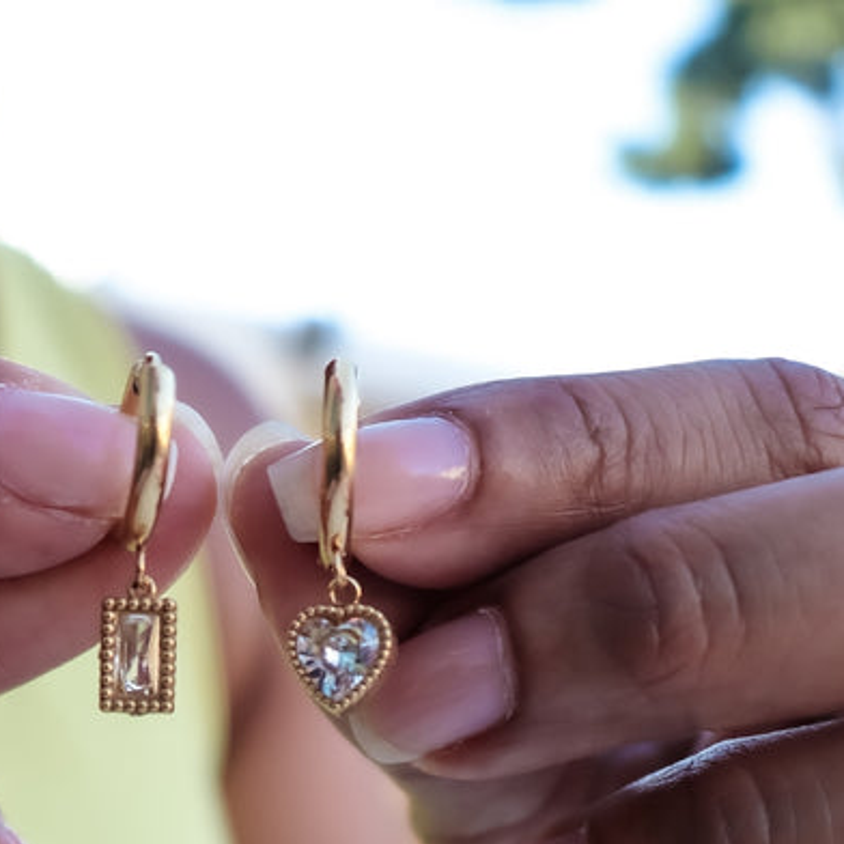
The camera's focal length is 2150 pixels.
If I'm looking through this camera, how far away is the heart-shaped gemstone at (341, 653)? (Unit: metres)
0.155 metres.
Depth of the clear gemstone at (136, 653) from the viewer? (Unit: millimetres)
156 millimetres.
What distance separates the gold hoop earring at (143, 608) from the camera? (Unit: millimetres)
155 millimetres.
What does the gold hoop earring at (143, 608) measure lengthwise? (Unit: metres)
0.026 metres.
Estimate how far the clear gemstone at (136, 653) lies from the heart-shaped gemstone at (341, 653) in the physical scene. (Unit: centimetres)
1.5 centimetres.
